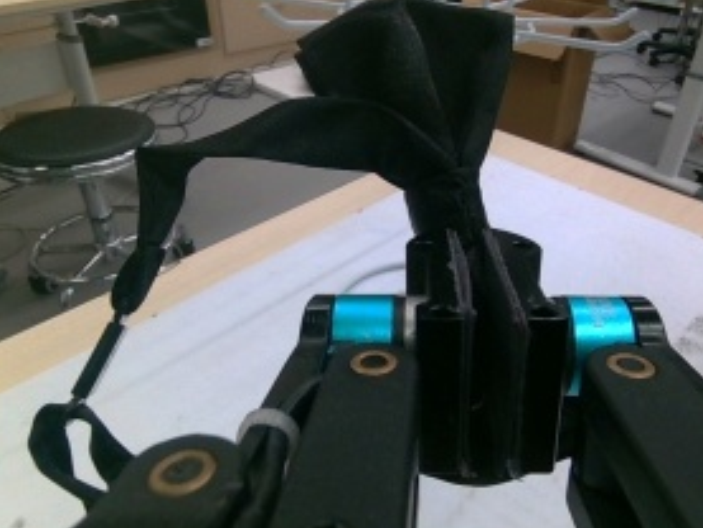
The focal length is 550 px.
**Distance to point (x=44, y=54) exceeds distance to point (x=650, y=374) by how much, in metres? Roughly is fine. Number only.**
1.63

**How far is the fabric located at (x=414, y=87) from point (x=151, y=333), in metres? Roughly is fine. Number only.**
0.34

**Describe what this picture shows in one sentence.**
A black robot gripper with blue parts holds a black bow tie above a table with a white covering, with a stool and a cardboard box in the background.

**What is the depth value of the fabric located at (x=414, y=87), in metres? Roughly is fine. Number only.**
0.10

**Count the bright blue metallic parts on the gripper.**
Two

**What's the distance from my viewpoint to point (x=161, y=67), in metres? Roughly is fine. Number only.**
2.57

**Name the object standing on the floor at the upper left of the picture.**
A round black stool

